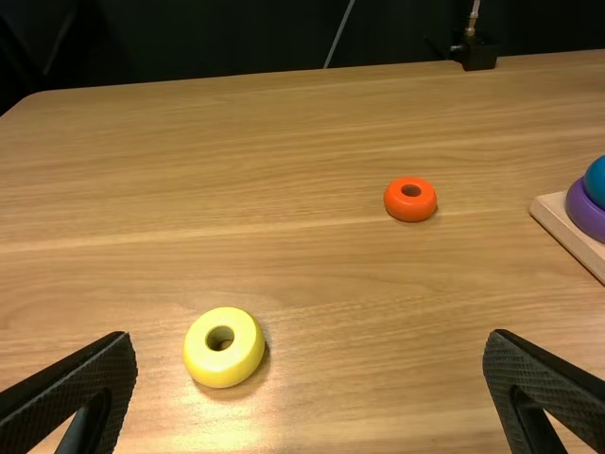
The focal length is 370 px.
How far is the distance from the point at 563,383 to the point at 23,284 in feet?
1.12

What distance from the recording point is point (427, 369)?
21.6 centimetres

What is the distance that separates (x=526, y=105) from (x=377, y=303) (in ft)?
1.18

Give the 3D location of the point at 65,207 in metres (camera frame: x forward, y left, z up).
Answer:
(0.351, 0.230, 0.017)

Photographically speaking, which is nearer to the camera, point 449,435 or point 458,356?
point 449,435

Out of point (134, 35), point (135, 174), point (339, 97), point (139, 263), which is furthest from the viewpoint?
point (134, 35)

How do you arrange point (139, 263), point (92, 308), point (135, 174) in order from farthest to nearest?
point (135, 174), point (139, 263), point (92, 308)

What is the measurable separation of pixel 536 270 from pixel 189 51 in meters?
0.59

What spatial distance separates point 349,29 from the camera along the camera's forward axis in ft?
2.02

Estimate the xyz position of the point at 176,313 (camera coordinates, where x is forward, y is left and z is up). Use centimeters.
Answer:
(25.5, 8.9, -6.1)

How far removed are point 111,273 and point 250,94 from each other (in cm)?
33.1

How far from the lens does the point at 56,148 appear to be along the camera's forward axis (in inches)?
17.11

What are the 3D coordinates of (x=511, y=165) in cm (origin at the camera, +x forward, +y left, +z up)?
(36.0, -20.2, 5.8)

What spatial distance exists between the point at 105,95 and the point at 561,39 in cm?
77.7

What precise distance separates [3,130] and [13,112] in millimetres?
56

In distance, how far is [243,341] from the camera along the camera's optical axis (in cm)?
21.3

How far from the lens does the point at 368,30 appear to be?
618mm

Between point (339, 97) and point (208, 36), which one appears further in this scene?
point (208, 36)

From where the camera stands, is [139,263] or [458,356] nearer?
[458,356]

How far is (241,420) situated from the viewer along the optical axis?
0.20 metres

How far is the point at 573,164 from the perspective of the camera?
0.36 meters

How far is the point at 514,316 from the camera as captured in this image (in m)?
0.24

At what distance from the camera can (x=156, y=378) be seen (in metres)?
0.22
